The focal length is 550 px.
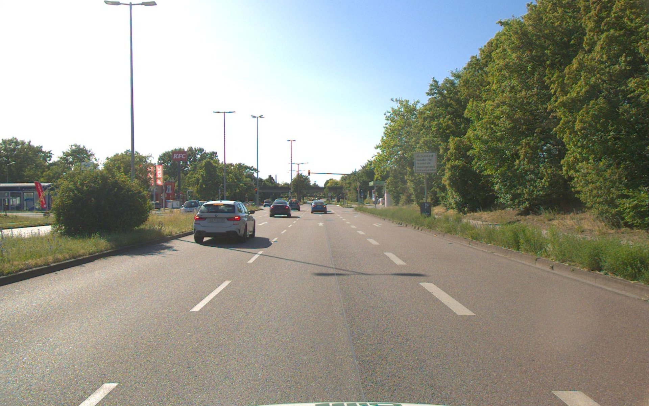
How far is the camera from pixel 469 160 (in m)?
38.0

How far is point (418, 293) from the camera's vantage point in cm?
904

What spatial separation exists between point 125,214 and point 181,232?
437 centimetres

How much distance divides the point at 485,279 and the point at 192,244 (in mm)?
10607

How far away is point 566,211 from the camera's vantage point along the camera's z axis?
25.2 meters

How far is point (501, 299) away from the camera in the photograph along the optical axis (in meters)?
8.61

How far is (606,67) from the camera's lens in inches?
800

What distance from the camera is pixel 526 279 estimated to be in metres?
10.8

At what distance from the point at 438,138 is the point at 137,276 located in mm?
35193

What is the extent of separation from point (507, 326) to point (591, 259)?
5.45m

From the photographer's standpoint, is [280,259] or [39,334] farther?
[280,259]

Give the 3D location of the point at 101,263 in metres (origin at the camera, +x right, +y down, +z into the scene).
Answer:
(-5.25, 1.39, 12.57)

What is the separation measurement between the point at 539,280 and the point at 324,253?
6.41 meters

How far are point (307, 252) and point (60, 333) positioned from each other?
9.99 metres

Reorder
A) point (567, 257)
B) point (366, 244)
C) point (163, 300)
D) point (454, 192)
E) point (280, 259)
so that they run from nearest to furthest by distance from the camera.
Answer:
point (163, 300), point (567, 257), point (280, 259), point (366, 244), point (454, 192)

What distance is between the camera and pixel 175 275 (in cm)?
1077

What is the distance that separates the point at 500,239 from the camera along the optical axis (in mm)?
16744

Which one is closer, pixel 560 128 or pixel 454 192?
pixel 560 128

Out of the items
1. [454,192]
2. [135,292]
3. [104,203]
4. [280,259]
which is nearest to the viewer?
[135,292]

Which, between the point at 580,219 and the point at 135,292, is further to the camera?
the point at 580,219

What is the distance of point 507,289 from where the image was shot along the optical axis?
31.6 feet

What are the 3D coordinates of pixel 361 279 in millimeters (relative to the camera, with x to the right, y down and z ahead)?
(603, 1462, 10429)

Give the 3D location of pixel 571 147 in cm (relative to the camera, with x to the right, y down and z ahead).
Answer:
(946, -196, 2138)
